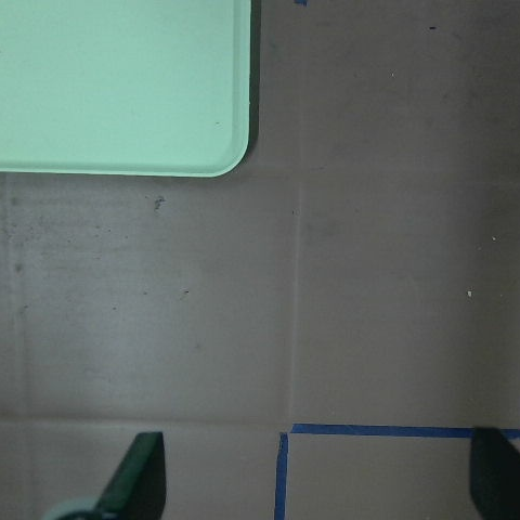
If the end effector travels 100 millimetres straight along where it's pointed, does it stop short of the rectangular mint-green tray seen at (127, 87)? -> Yep
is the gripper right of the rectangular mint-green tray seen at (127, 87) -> Yep
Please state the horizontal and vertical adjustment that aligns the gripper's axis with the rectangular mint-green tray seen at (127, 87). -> 138 millimetres to the left, 174 millimetres up
